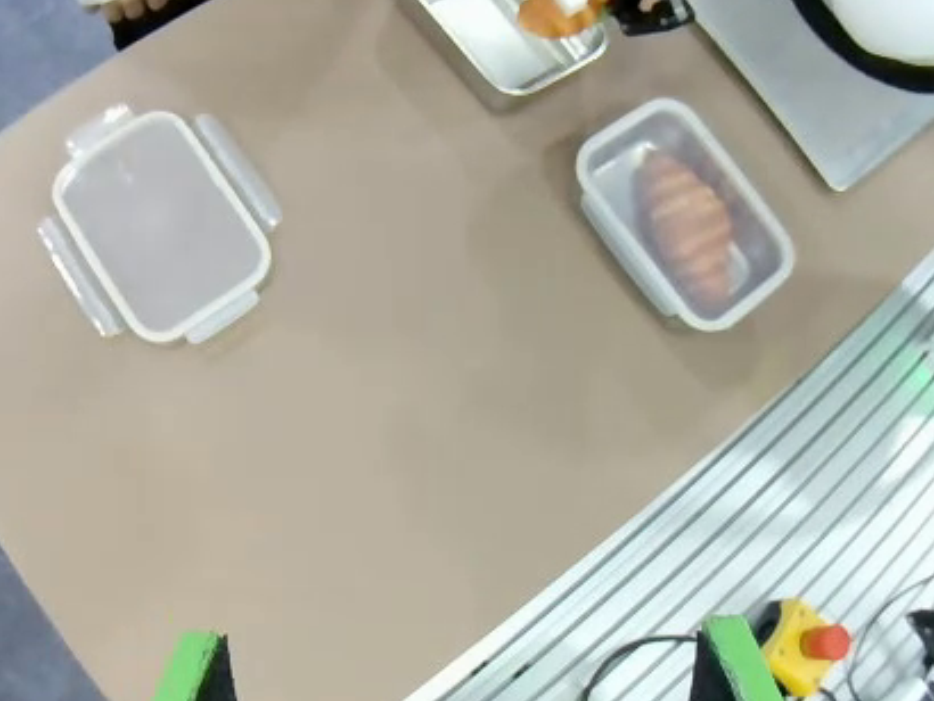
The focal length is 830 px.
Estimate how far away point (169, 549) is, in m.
0.614
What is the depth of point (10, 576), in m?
1.389
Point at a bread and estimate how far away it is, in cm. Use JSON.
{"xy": [689, 224], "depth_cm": 67.6}
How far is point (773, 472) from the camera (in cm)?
86.1
